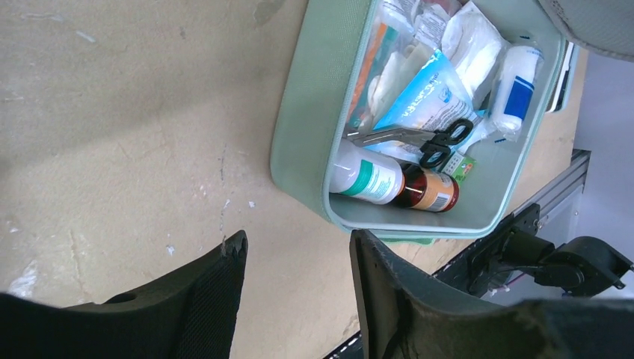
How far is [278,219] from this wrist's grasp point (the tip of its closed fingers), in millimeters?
146

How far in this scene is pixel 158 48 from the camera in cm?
20.3

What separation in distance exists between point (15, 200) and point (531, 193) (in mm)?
678

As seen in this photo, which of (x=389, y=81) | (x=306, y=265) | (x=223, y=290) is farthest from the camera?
(x=306, y=265)

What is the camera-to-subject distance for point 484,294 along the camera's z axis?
567mm

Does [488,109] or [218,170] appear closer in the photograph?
[218,170]

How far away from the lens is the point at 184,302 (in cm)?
7.8

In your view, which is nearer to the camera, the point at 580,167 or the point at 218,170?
the point at 218,170

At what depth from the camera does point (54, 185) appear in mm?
194

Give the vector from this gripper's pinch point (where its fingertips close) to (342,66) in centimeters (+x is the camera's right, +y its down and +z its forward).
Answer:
(2.0, -9.5, 4.7)

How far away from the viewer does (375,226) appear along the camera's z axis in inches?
9.88

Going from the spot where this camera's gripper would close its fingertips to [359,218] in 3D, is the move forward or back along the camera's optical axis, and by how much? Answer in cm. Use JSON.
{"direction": "forward", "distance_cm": 9.8}

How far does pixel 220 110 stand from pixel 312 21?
95 mm

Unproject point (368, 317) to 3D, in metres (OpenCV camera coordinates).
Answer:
(0.018, 0.051, 0.122)

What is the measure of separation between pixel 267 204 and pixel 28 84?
17.2 centimetres

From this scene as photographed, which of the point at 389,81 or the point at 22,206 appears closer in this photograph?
the point at 22,206

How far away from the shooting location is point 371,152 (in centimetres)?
27.7

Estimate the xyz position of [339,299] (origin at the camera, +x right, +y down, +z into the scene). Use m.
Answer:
(0.021, 0.134, 0.369)

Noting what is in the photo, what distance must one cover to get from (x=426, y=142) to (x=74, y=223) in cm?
28.9

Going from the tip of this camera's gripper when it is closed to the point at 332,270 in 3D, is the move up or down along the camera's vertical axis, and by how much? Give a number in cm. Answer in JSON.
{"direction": "down", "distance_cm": 7.0}

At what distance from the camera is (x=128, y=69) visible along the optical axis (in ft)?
0.649

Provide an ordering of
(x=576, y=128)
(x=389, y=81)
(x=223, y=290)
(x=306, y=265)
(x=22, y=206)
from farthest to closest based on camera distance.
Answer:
(x=576, y=128) → (x=306, y=265) → (x=389, y=81) → (x=22, y=206) → (x=223, y=290)

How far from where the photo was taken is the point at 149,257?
238 mm

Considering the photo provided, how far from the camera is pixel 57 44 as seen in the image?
177 mm

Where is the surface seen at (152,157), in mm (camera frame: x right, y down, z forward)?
(-116, -17, 220)

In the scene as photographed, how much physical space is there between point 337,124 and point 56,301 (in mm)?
220

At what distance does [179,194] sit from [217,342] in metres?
0.158
